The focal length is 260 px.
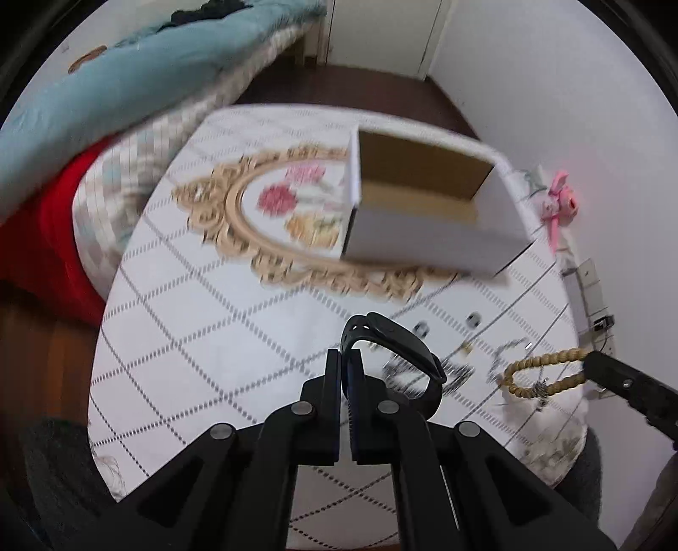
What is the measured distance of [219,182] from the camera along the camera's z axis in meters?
0.264

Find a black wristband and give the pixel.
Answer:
(398,343)

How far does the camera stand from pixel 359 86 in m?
1.381

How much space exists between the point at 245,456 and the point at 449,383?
18.9cm

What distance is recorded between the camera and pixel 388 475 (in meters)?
0.164

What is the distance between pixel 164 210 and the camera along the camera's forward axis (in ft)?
0.781

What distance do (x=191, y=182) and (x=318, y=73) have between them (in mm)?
1873

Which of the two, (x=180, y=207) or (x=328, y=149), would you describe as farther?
(x=328, y=149)

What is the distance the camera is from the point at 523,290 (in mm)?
258

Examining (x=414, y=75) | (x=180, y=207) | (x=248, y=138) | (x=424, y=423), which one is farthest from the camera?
(x=414, y=75)

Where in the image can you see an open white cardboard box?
[423, 208]

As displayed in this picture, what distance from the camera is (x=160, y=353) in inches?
7.00

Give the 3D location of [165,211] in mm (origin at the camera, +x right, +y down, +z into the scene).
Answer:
(-200, -87, 238)

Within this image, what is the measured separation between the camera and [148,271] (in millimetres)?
206

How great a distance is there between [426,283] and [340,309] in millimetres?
90

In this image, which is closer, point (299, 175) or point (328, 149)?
point (299, 175)

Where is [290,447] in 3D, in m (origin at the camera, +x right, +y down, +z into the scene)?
(-0.014, 0.044, 0.062)

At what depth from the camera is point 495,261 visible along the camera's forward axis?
232 mm

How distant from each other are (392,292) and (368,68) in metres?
2.327
